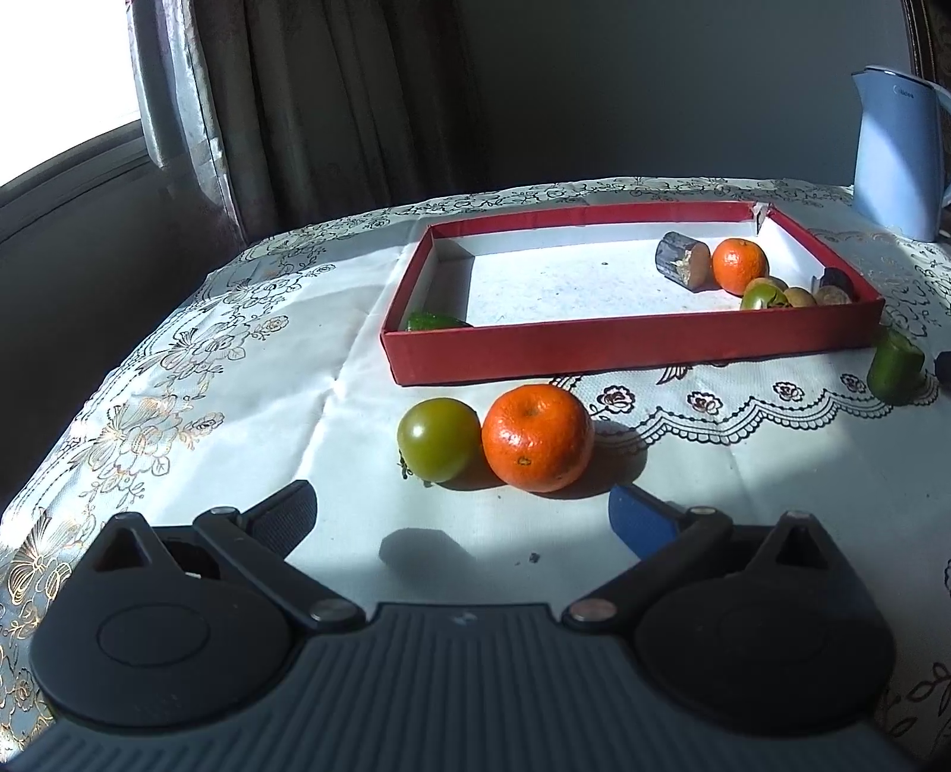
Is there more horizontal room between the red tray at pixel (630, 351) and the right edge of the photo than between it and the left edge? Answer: no
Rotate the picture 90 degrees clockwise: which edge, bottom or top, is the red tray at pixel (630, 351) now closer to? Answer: bottom
